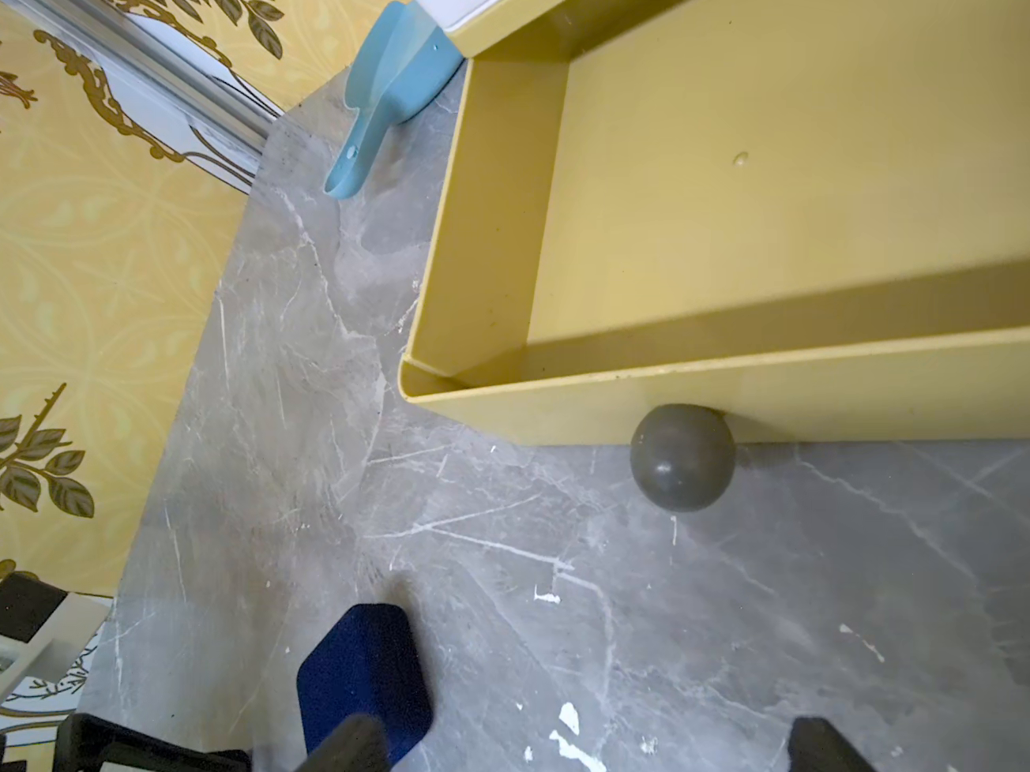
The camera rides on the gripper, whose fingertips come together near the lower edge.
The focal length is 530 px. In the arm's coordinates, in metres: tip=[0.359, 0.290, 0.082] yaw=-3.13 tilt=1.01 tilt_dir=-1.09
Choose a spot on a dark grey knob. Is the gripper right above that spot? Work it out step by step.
Dark grey knob: pixel (682, 456)
Where the gripper would land: (733, 721)
Offset right in the image ≈ 0.009 m, after correcting for the viewing angle (in raw pixels, the point is left of the landing spot)
Offset up in the image ≈ 0.061 m
Image right, in the arm's axes = (cos(yaw), sin(yaw)) = (cos(-3.13), sin(-3.13)) = (-1.000, -0.012)
Image up, in the arm's axes = (-sin(yaw), cos(yaw)) = (0.012, -1.000)
Move = offset right · image right + offset up · image up = 0.009 · (-1.000, -0.012) + 0.061 · (0.012, -1.000) = (-0.008, -0.061) m
Target = tip + move = (0.359, 0.290) + (-0.008, -0.061) = (0.351, 0.229) m
Length of the move = √((-0.008)² + (-0.061)²) = 0.062 m
Lined up (within 0.02 m)? 0.062 ≥ 0.02, so no
